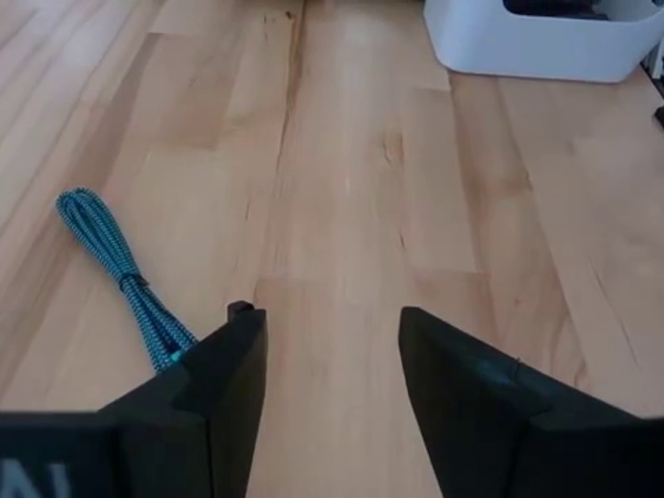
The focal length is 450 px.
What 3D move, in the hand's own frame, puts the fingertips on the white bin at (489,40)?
147 millimeters right / 96 millimeters up / 317 millimeters forward

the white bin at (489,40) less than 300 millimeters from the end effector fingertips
No

